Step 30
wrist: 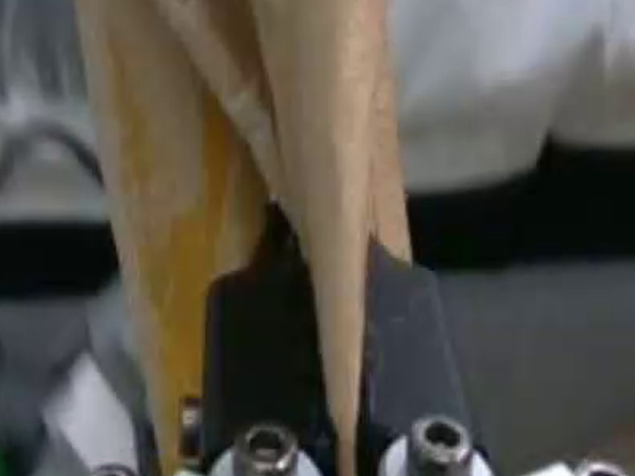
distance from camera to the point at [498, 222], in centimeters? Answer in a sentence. Seen from the camera, the point at [498, 222] lies at a depth of 77.1 centimeters.
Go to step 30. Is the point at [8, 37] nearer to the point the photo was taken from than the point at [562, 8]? yep
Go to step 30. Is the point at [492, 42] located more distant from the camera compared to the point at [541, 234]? nope
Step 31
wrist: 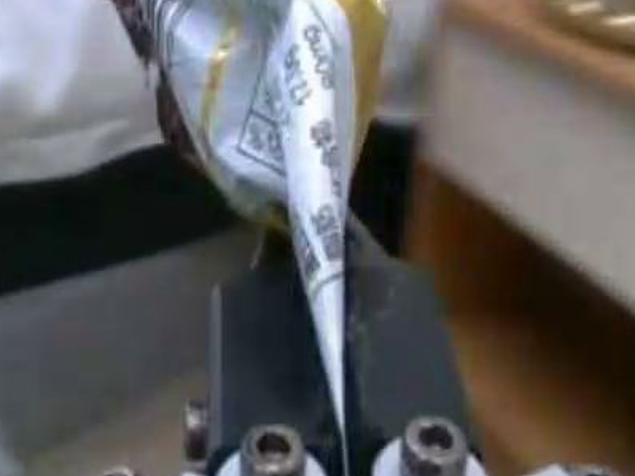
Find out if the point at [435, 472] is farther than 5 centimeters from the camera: yep
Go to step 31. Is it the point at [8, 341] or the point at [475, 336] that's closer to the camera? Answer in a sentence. The point at [8, 341] and the point at [475, 336] differ in depth, and the closer of them is the point at [8, 341].
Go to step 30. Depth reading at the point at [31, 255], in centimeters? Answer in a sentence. The photo places the point at [31, 255] at a depth of 62.6 centimeters.
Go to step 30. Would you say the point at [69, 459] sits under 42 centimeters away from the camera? yep
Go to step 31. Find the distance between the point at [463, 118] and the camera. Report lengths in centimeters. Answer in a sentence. The point at [463, 118] appears at a camera distance of 93.7 centimeters.
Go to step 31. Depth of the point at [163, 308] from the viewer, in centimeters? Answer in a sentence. Measured from the camera, the point at [163, 308] is 100.3 centimeters away.
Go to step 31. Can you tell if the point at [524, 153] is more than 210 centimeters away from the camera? nope
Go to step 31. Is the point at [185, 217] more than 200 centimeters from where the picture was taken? nope
